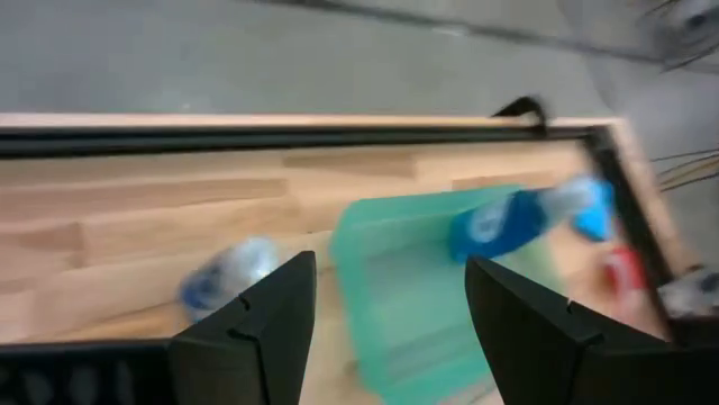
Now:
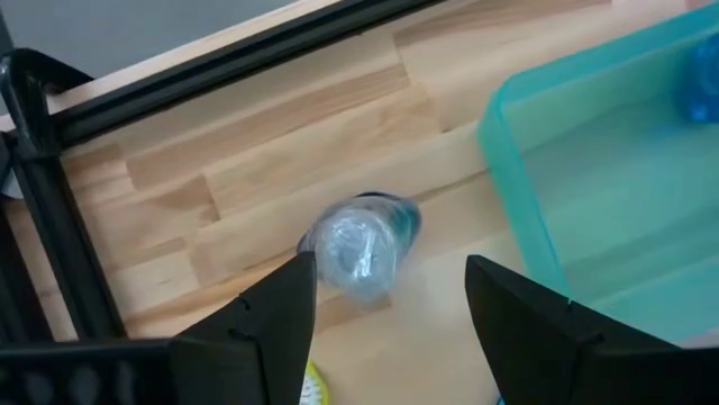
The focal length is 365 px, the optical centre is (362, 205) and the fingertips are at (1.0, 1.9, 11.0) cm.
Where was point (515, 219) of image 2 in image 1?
[351, 307]
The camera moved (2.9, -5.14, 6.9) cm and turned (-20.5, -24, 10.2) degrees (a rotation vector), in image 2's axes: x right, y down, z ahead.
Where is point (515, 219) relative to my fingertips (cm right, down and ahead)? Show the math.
Match in image 1: (351, 307)
Lens distortion: small
Corrected for the turn = (351, 307) rotated by (20.5, 24, -10.2) degrees = (518, 161)
Shift in y = 161 - 219 = -58 px
Pixels from centre = 161 - 205 = -44 px
Depth = (focal length * move down - pixels from centre * move ahead) / shift = (365 * (-5.14) - (-44) * 6.9) / (-58) = (-1876.1 - (-303.6)) / (-58) = -1572.5 / (-58) = 27.1 cm
Right of the camera = (x - centre x) * depth / focal length = (515 - 362) * 27.1 / 365 = 11.4 cm
Down from the camera = (y - centre y) * depth / focal length = (219 - 205) * 27.1 / 365 = 1.0 cm
Offset = (right, down, depth) - fingertips = (11.4, 1.0, 27.1) - (1.0, 1.9, 11.0) = (10.4, -0.9, 16.1) cm
Would the fingertips close on that exact spot? no
